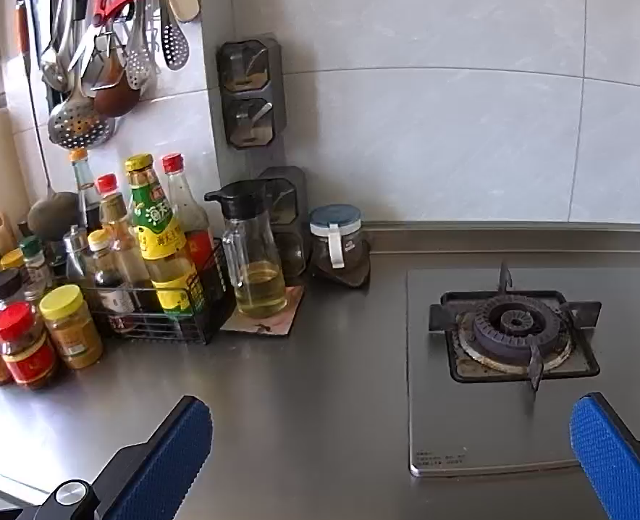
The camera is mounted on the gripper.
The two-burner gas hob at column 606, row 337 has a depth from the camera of 504 millimeters.
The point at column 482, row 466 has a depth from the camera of 374 millimeters.
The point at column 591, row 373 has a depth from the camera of 451 millimeters.
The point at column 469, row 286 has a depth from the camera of 661 millimeters.
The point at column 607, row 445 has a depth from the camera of 79 millimeters.
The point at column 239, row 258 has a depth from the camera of 604 millimeters.
